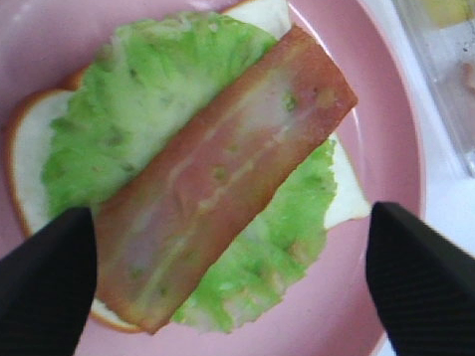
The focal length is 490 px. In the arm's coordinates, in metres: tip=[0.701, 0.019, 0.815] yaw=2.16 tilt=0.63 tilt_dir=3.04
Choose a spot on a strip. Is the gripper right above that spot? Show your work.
Strip: at (168, 224)
Where the gripper would land: (161, 216)
Gap right in the picture ≈ 0.003 m
Gap up in the picture ≈ -0.003 m
Picture right, in the arm's axes = (cos(yaw), sin(yaw)) = (cos(2.16), sin(2.16)) = (-0.556, 0.831)
Picture up, in the arm's axes = (-sin(yaw), cos(yaw)) = (-0.831, -0.556)
Move = gap right × picture right + gap up × picture up = 0.003 × (-0.556, 0.831) + (-0.003) × (-0.831, -0.556) = (0.001, 0.004) m
Target = tip + move = (0.701, 0.019) + (0.001, 0.004) = (0.702, 0.023) m
Length of the move = √(0.001² + 0.004²) = 0.004 m
Lined up (within 0.02 m)? 0.004 < 0.02, so yes
